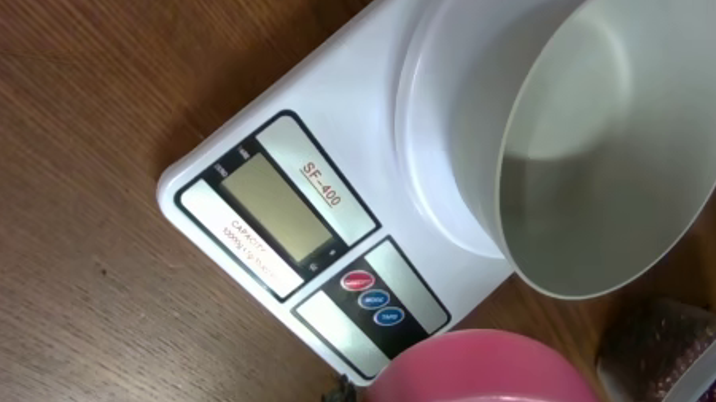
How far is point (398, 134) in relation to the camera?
0.668 feet

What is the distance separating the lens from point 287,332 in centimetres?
25.2

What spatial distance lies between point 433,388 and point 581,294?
0.145 metres

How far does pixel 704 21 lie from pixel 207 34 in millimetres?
180

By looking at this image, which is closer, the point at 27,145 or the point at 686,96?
the point at 27,145

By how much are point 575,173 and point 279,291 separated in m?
0.143

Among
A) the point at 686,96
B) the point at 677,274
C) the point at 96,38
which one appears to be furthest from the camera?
the point at 677,274

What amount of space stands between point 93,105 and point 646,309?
0.370 metres

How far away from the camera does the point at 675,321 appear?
1.127 ft

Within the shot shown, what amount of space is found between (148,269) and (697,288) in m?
0.407

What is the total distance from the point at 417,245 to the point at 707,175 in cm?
12.5

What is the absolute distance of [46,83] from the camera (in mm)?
179

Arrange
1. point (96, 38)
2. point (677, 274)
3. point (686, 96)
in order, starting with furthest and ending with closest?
point (677, 274), point (686, 96), point (96, 38)

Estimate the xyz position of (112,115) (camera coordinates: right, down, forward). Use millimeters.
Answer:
(-88, -30, 190)

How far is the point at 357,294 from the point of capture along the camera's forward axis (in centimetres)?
23.9

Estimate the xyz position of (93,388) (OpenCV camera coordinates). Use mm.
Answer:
(-114, 81, 221)

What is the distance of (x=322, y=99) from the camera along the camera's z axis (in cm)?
19.6

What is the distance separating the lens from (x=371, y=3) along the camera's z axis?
0.202 meters

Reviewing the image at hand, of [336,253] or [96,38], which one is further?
[336,253]

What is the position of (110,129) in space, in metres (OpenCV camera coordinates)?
(-0.089, -0.026, 0.191)

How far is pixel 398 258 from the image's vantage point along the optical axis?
237 millimetres

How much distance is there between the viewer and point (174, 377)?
0.768 ft

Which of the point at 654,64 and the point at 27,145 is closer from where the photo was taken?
the point at 27,145
